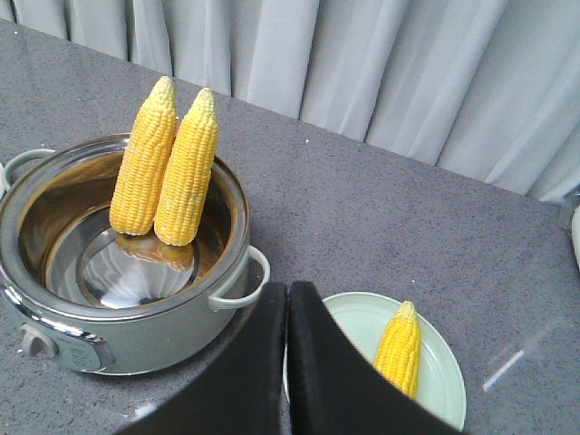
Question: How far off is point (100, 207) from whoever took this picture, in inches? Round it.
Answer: 21 inches

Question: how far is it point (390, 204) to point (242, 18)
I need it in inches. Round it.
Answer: 15 inches

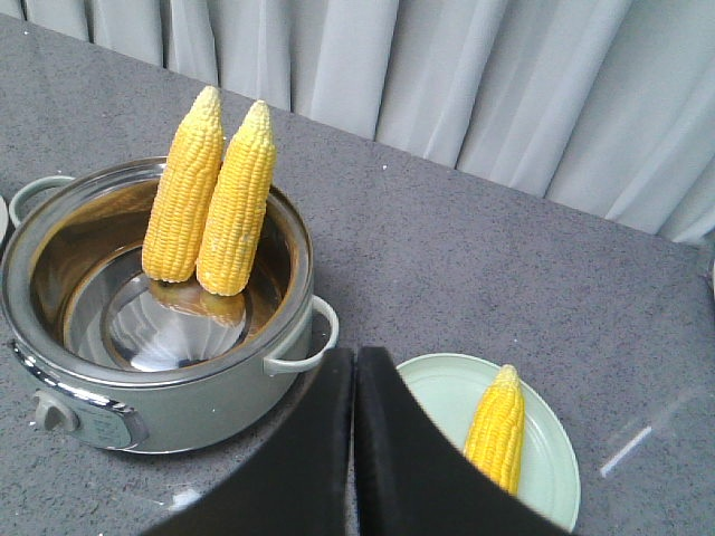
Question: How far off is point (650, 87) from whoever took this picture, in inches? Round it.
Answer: 25 inches

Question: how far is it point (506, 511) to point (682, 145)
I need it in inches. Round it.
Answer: 28 inches

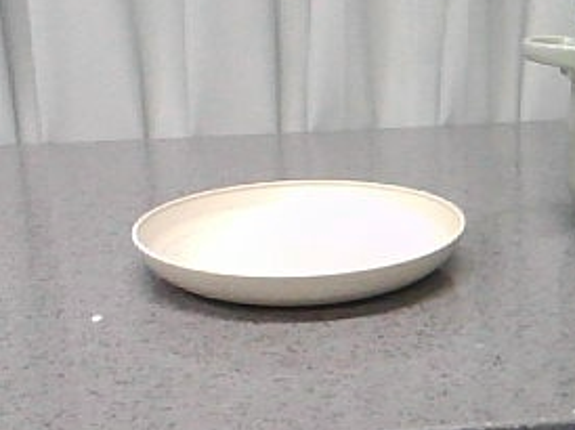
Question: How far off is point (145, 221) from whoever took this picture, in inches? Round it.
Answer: 25 inches

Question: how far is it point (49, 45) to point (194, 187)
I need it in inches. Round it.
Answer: 10 inches

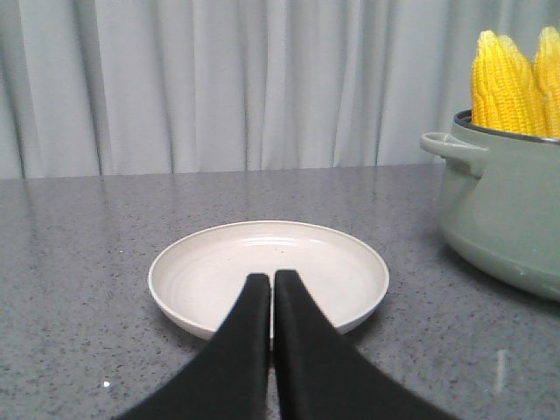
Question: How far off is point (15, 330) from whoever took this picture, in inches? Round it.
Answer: 13 inches

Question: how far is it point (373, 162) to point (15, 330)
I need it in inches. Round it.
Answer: 25 inches

